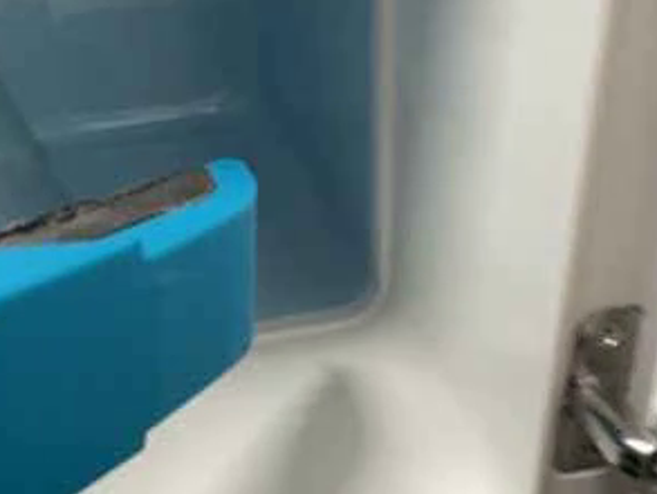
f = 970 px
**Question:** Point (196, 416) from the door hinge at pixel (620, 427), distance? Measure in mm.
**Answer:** 95 mm

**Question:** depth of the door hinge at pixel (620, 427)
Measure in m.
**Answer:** 0.161 m

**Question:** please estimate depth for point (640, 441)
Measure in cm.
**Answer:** 15.8 cm

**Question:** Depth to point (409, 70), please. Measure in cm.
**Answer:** 20.5 cm

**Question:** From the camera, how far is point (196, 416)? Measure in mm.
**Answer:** 217 mm

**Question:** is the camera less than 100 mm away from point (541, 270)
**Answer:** No

